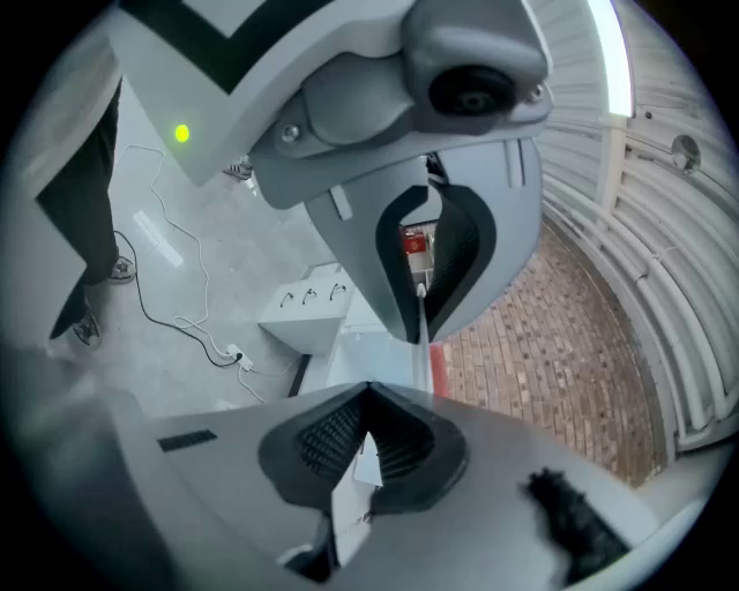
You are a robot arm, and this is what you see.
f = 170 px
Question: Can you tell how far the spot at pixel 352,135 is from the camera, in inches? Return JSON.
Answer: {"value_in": 2.0}

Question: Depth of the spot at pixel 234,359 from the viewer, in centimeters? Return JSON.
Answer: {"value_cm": 71.8}

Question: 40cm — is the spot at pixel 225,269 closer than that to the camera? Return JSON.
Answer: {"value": false}

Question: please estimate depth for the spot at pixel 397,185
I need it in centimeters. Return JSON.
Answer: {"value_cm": 6.7}

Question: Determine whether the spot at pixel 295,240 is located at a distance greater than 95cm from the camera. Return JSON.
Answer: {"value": true}

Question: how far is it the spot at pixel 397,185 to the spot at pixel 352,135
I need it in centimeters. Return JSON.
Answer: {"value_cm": 2.7}

